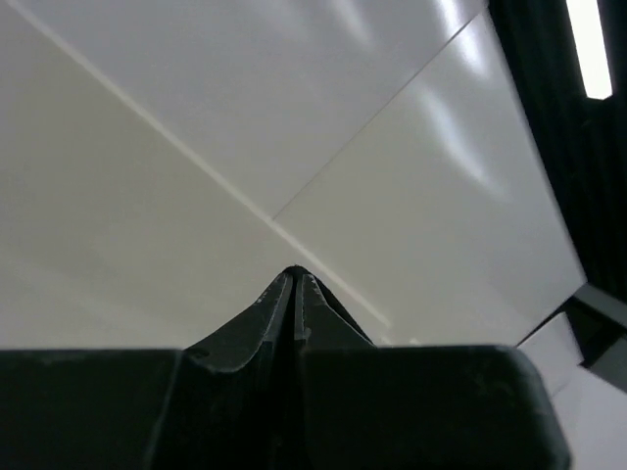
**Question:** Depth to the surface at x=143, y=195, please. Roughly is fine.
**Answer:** about 68 cm

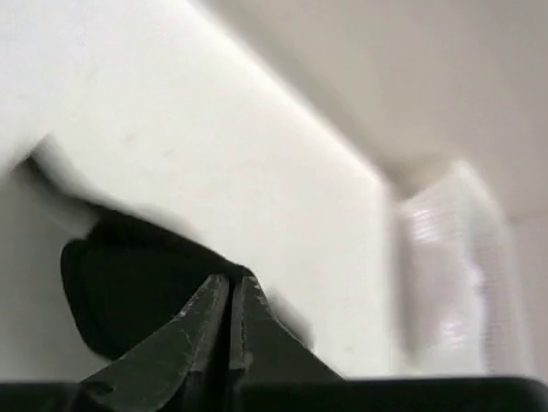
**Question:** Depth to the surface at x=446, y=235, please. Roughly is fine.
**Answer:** about 84 cm

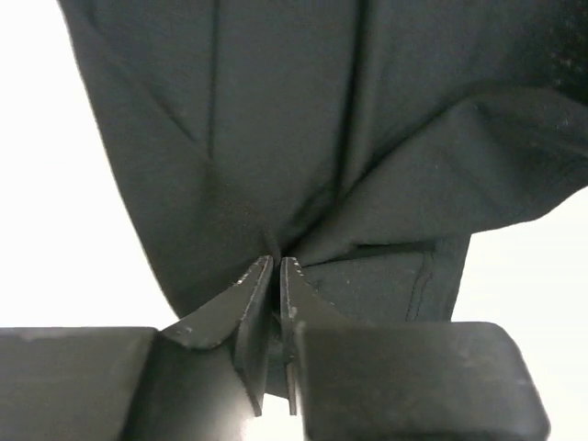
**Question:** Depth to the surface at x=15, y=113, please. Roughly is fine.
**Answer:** about 15 cm

